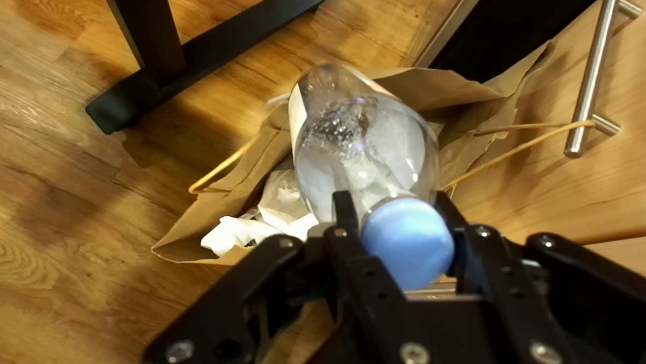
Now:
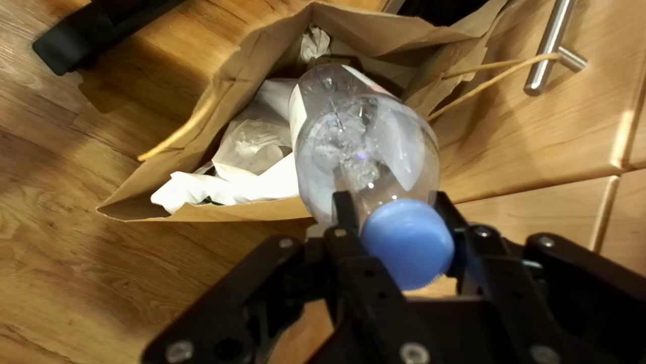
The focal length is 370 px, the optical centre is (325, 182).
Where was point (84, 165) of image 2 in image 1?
[123, 216]
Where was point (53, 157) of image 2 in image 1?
[95, 209]
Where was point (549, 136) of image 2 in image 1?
[591, 195]
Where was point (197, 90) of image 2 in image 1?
[230, 145]
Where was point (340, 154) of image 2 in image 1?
moved
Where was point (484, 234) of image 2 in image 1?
on the gripper
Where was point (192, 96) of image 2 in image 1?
[226, 151]
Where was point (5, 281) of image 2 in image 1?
[42, 332]
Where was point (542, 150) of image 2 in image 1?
[585, 209]
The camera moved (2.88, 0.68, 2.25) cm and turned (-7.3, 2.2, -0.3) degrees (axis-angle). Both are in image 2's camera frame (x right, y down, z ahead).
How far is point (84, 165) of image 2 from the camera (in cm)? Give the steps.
Match in image 1: (123, 216)
Lens distortion: small
With the camera's turn undone = (123, 216) rotated by (7.3, -2.2, 0.3) degrees = (105, 168)
Shift in x = 105 - 84 = 21 px
Pixels from centre = 105 - 325 = -220 px
Depth = (focal length × move right - pixels from centre × move ahead) / shift = (370 × 2.88 - (-220) × 2.25) / 21 = (1065.6 - (-495)) / 21 = 1560.6 / 21 = 74.3 cm
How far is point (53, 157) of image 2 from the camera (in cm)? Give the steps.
Match in image 1: (95, 209)
Lens distortion: small
With the camera's turn undone = (95, 209) rotated by (7.3, -2.2, 0.3) degrees = (75, 161)
Shift in x = 75 - 53 = 22 px
Pixels from centre = 75 - 325 = -250 px
Depth = (focal length × move right - pixels from centre × move ahead) / shift = (370 × 2.88 - (-250) × 2.25) / 22 = (1065.6 - (-562.5)) / 22 = 1628.1 / 22 = 74.0 cm
